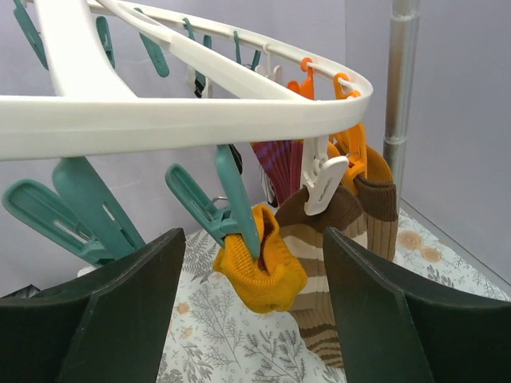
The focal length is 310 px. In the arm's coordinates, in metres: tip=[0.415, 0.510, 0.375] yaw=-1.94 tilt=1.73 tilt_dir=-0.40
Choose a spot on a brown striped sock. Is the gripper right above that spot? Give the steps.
Brown striped sock: at (302, 230)
Spot straight below the gripper: (252, 235)
Error right in the picture ≈ 0.022 m
Error up in the picture ≈ 0.048 m
Picture right, in the arm's axes = (cos(yaw), sin(yaw)) = (cos(-1.94), sin(-1.94)) = (-0.361, -0.933)
Picture up, in the arm's axes = (-sin(yaw), cos(yaw)) = (0.933, -0.361)
Move = error right × picture right + error up × picture up = 0.022 × (-0.361, -0.933) + 0.048 × (0.933, -0.361) = (0.037, -0.038) m
Target = tip + move = (0.415, 0.510) + (0.037, -0.038) = (0.452, 0.472) m
Length of the move = √(0.037² + (-0.038)²) = 0.053 m
Lined up (within 0.02 m)? 0.053 ≥ 0.02, so no
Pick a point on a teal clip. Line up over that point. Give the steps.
Teal clip: at (235, 219)
Spot straight below the gripper: (252, 235)
Error right in the picture ≈ -0.005 m
Error up in the picture ≈ -0.004 m
Picture right, in the arm's axes = (cos(yaw), sin(yaw)) = (cos(-1.94), sin(-1.94)) = (-0.361, -0.933)
Picture up, in the arm's axes = (-sin(yaw), cos(yaw)) = (0.933, -0.361)
Move = error right × picture right + error up × picture up = -0.005 × (-0.361, -0.933) + (-0.004) × (0.933, -0.361) = (-0.002, 0.006) m
Target = tip + move = (0.415, 0.510) + (-0.002, 0.006) = (0.413, 0.516) m
Length of the move = √((-0.002)² + 0.006²) = 0.006 m
Already lined up (within 0.02 m)? 0.006 < 0.02, so yes
